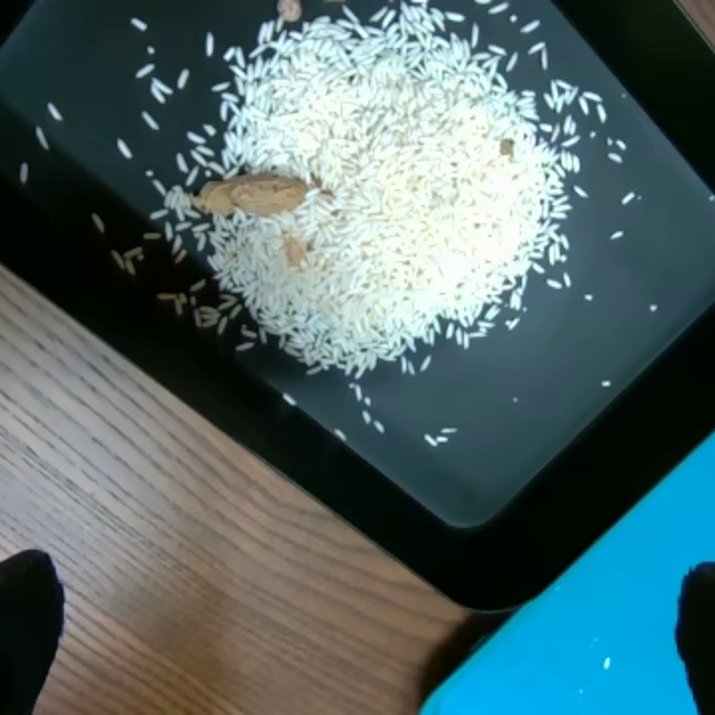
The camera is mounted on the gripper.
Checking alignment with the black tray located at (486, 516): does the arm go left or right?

right

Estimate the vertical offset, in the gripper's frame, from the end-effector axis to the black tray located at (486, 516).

down: 4.3 inches

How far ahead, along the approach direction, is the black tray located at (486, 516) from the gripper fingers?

5.7 inches

